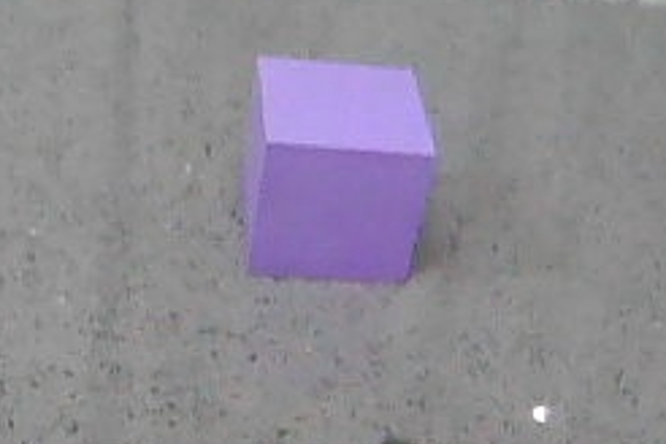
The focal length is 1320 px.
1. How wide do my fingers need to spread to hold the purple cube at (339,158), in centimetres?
The purple cube at (339,158): about 6.5 centimetres.
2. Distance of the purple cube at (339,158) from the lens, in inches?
Maybe 18.1 inches.
